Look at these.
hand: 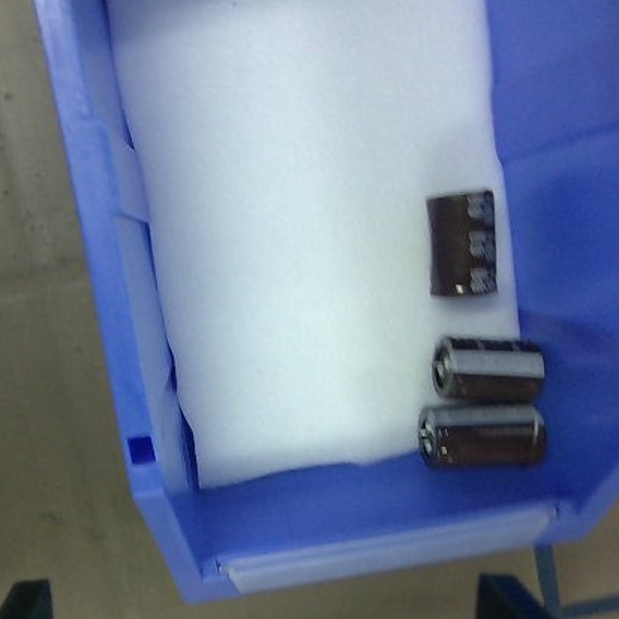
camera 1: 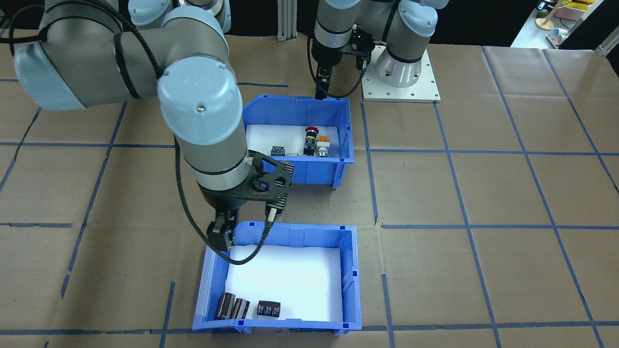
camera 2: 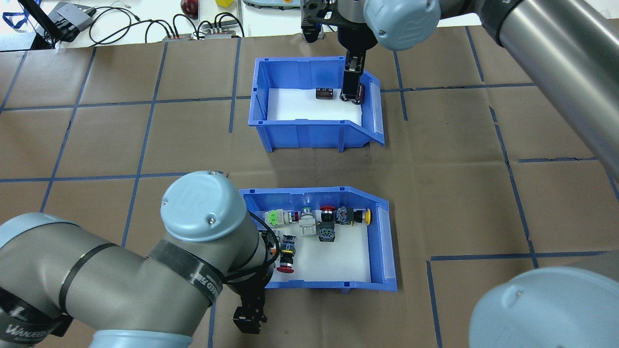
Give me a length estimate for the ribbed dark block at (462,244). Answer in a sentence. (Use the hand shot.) Based on the photo, the length of the ribbed dark block at (462,244) is estimated at 0.046 metres.
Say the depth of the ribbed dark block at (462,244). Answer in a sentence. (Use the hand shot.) The distance between the camera and the ribbed dark block at (462,244) comes out to 0.315 metres.
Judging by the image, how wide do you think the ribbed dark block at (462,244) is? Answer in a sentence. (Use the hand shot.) The ribbed dark block at (462,244) has a width of 0.028 metres.
